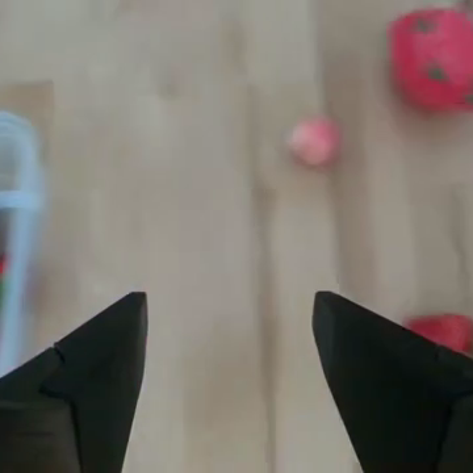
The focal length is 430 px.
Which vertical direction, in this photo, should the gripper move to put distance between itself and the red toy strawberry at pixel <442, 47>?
Down
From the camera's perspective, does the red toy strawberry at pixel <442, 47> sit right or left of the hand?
Right
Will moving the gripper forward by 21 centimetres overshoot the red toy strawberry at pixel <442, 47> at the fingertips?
Yes
